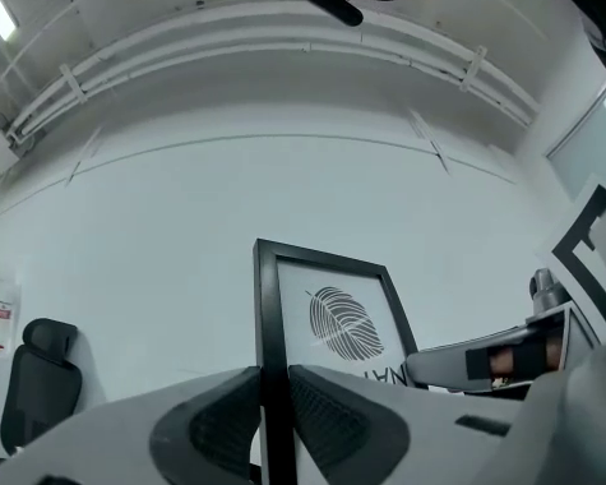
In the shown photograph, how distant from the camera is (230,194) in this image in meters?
0.793

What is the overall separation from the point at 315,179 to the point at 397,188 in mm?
396

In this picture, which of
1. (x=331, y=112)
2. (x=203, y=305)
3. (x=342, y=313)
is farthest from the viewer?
(x=331, y=112)

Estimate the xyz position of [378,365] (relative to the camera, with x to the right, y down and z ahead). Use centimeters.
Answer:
(6.6, 9.8, 13.7)

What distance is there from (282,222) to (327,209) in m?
0.192

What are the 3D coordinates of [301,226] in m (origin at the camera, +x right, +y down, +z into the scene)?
(-0.004, -0.062, 0.749)

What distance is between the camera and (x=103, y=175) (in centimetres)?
82.6

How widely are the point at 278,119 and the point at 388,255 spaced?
99.3cm

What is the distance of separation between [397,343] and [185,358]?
24.91 inches

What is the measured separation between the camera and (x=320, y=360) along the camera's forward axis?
12.1 centimetres

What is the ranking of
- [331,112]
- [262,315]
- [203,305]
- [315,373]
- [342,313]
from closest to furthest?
[315,373], [262,315], [342,313], [203,305], [331,112]

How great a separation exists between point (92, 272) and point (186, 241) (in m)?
0.515

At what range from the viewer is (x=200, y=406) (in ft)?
0.159

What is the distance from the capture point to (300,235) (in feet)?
2.400

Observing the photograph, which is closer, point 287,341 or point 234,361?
point 287,341

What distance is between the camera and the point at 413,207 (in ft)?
2.839

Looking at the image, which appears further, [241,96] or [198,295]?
[241,96]

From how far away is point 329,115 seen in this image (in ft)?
3.847

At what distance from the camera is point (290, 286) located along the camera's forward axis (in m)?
0.142

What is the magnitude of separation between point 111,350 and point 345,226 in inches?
40.99

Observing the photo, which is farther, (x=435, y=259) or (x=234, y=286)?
(x=435, y=259)

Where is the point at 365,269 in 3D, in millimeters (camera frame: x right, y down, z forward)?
(62, 26, 187)

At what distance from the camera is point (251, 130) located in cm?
102.3
